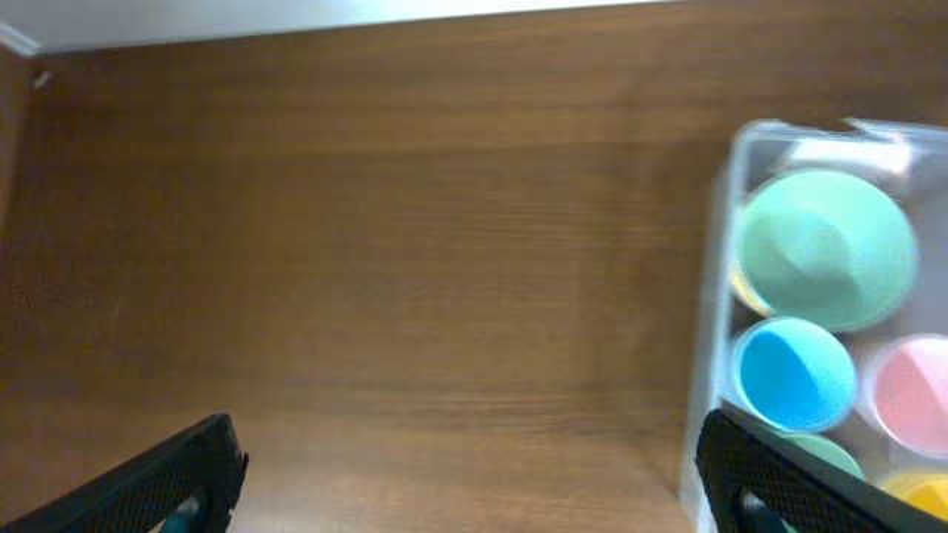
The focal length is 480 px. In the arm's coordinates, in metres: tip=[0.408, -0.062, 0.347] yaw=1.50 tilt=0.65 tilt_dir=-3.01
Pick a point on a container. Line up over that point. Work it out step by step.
Container: at (886, 153)
Spot straight below the gripper: (534, 372)
Offset right in the picture: about 0.265 m
Offset up in the picture: about 0.164 m
Picture right, in the arm's axes = (cos(yaw), sin(yaw)) = (cos(1.50), sin(1.50)) = (0.071, 0.997)
Picture up, in the arm's axes = (-sin(yaw), cos(yaw)) = (-0.997, 0.071)
Move = offset right * picture right + offset up * picture up = 0.265 * (0.071, 0.997) + 0.164 * (-0.997, 0.071) = (-0.145, 0.276) m
Goal = tip + move = (0.408, -0.062) + (-0.145, 0.276) = (0.263, 0.214) m
Distance to move = sqrt((-0.145)^2 + 0.276^2) = 0.312 m
Lined up before moving (within 0.02 m)? 0.312 >= 0.02, so no
